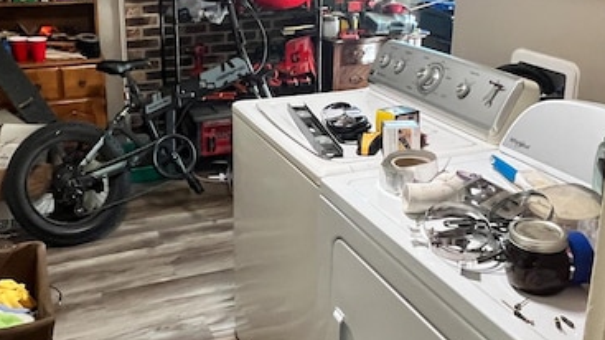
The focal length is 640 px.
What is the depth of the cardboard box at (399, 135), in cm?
159.7
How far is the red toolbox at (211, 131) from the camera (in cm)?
368.4
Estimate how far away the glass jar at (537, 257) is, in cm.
102.8
